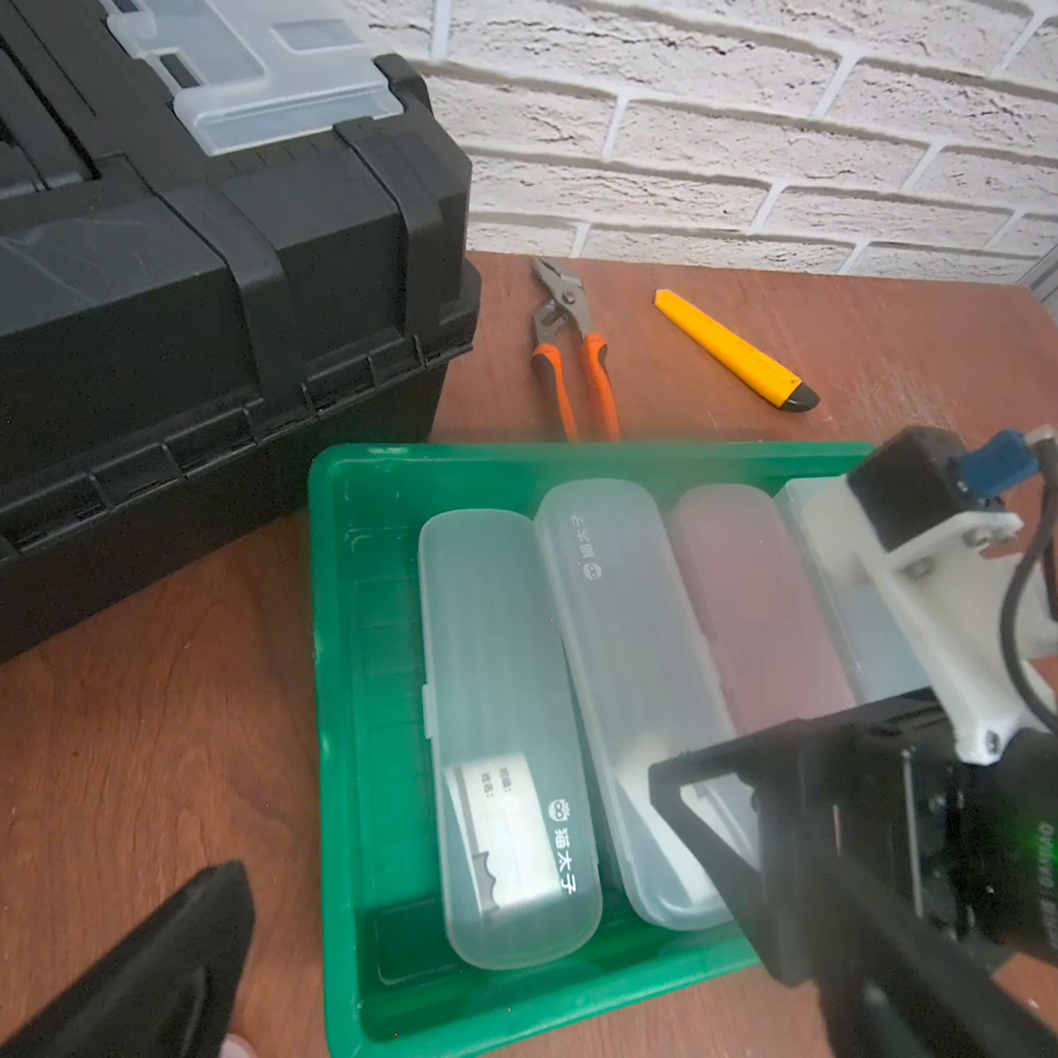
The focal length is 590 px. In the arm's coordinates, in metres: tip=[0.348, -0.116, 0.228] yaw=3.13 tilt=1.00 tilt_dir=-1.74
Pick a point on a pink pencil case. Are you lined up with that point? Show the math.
Pink pencil case: at (740, 560)
Going straight down, the gripper lands at: (424, 897)
Error right in the image ≈ 0.175 m
Error up in the image ≈ 0.168 m
Image right, in the arm's axes = (cos(yaw), sin(yaw)) = (cos(3.13), sin(3.13)) = (-1.000, 0.012)
Image up, in the arm's axes = (-sin(yaw), cos(yaw)) = (-0.012, -1.000)
Move = error right * image right + error up * image up = 0.175 * (-1.000, 0.012) + 0.168 * (-0.012, -1.000) = (-0.177, -0.166) m
Goal = tip + move = (0.348, -0.116) + (-0.177, -0.166) = (0.171, -0.282) m
Length of the move = sqrt((-0.177)^2 + (-0.166)^2) = 0.243 m
Lined up (within 0.02 m)? 0.243 >= 0.02, so no
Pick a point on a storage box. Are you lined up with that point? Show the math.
Storage box: at (46, 328)
Going straight down, the gripper lands at: (424, 897)
Error right in the image ≈ -0.136 m
Error up in the image ≈ 0.136 m
Image right, in the arm's axes = (cos(yaw), sin(yaw)) = (cos(3.13), sin(3.13)) = (-1.000, 0.012)
Image up, in the arm's axes = (-sin(yaw), cos(yaw)) = (-0.012, -1.000)
Move = error right * image right + error up * image up = -0.136 * (-1.000, 0.012) + 0.136 * (-0.012, -1.000) = (0.134, -0.138) m
Goal = tip + move = (0.348, -0.116) + (0.134, -0.138) = (0.482, -0.254) m
Length of the move = sqrt(0.134^2 + (-0.138)^2) = 0.192 m
Lined up (within 0.02 m)? 0.192 >= 0.02, so no
